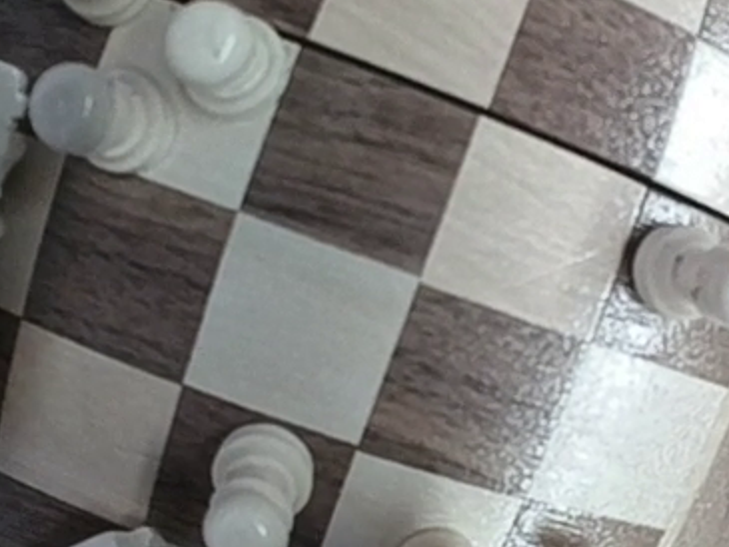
What's the range from the camera to pixel (8,368)?

0.107 m

Tell me how far into the scene pixel (534,376) sits, measured from the camera.

0.108 m

How much distance separates the camera from pixel (646,490)?

0.112 m

How much distance lies between pixel (646,490) and pixel (534,376), point to point?

0.033 m

